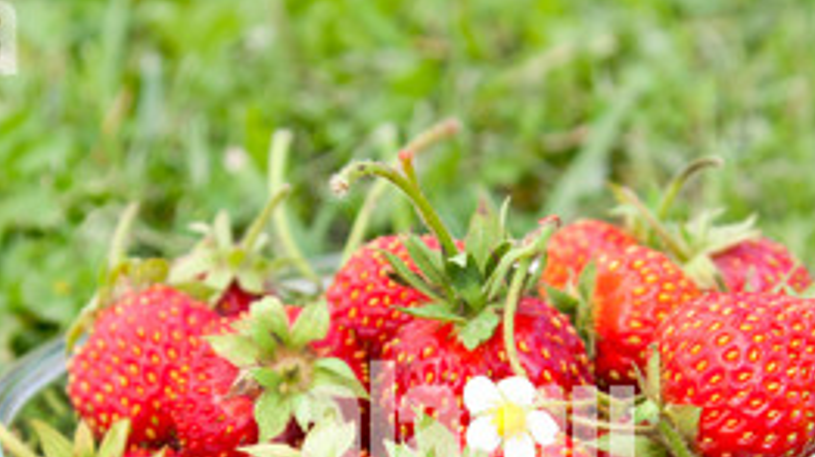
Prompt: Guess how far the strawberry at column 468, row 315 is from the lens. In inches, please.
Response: 13.7

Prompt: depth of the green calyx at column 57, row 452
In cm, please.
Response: 36.6

